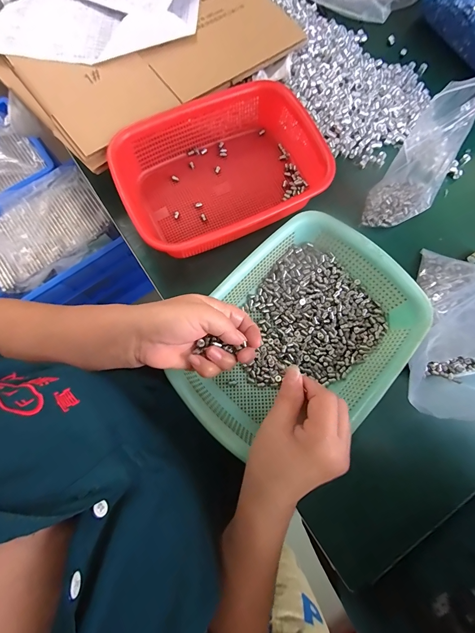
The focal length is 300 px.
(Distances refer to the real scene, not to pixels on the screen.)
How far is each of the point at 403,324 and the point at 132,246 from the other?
1.336ft

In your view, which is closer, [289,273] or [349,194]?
[289,273]

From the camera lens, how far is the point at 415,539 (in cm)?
37.5

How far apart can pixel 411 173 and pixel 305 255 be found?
23.5 cm

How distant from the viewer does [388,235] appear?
47.9 centimetres

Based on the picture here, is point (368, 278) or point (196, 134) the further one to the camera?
point (196, 134)

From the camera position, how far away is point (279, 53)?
49.0 centimetres

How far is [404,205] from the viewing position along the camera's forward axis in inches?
18.53

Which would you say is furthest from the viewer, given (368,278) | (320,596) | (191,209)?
(320,596)

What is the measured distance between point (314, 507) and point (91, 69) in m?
0.743

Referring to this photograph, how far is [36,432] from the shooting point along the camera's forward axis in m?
0.204

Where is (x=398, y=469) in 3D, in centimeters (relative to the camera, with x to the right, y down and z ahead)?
(23.8, 22.6, 44.1)

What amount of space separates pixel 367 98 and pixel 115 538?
2.224 feet

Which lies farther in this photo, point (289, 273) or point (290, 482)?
point (289, 273)

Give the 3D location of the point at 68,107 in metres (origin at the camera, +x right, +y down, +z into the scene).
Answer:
(-0.245, -0.303, 0.434)

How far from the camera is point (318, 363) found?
1.351ft

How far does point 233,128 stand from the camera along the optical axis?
1.607ft

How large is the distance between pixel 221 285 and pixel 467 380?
0.356 m

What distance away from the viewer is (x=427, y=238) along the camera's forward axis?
47.9 centimetres

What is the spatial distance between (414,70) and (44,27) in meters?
0.622

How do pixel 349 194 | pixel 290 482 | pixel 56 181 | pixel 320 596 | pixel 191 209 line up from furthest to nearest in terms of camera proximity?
pixel 320 596, pixel 56 181, pixel 349 194, pixel 191 209, pixel 290 482

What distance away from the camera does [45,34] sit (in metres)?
0.455

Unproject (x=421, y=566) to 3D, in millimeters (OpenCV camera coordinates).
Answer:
(233, 316, 378)
